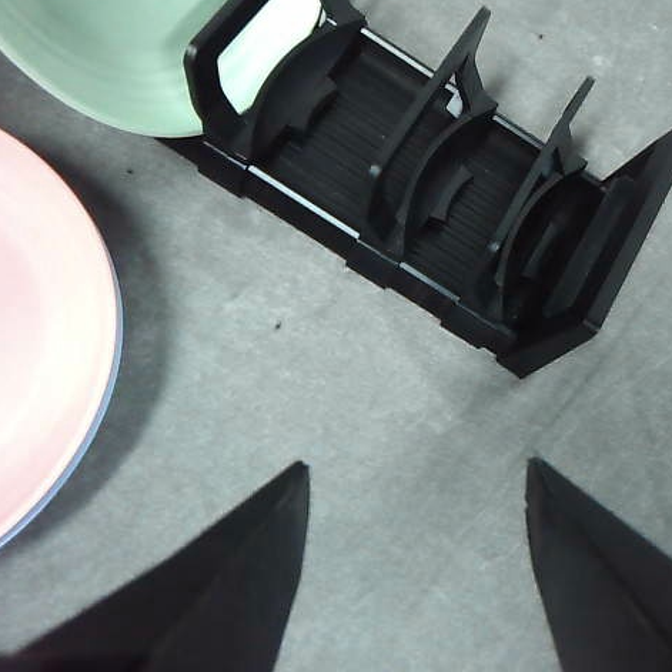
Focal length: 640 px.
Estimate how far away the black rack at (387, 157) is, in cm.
25.3
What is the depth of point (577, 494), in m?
0.105
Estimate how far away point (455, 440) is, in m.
0.305
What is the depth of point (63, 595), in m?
0.251
